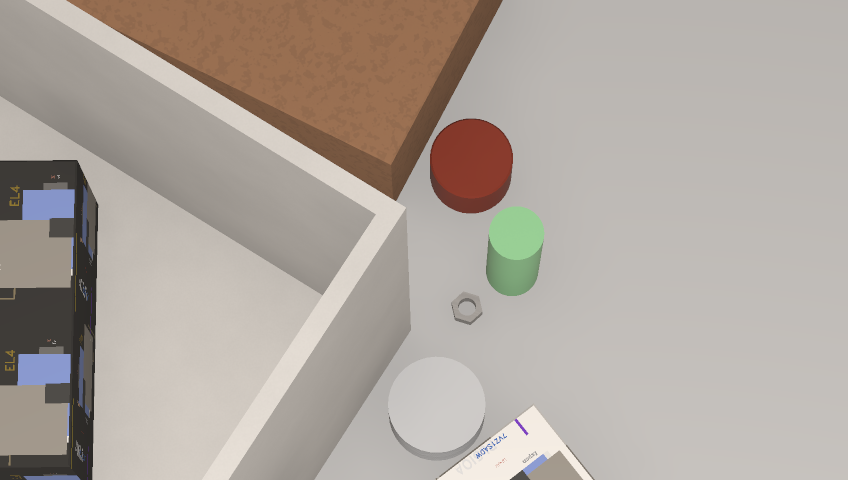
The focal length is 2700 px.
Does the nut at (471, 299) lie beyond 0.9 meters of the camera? Yes
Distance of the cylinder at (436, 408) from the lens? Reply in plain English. It's 1.21 meters away.
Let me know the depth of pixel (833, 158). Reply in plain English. Depth: 1.26 meters.
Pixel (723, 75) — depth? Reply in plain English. 1.27 meters.
